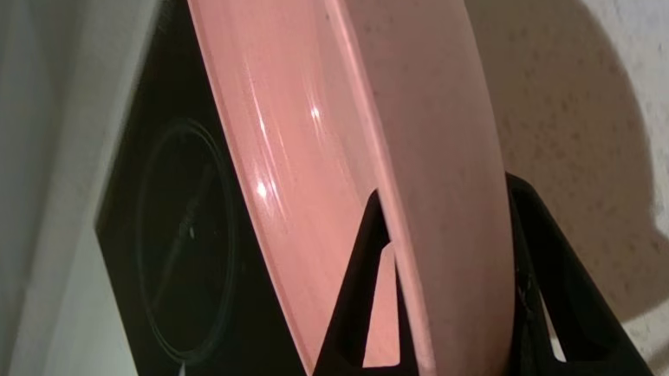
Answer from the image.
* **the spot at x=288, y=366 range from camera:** 34.1 cm
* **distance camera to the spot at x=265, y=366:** 36.1 cm
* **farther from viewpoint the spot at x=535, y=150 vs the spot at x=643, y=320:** the spot at x=535, y=150
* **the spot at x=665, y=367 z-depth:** 17.3 cm
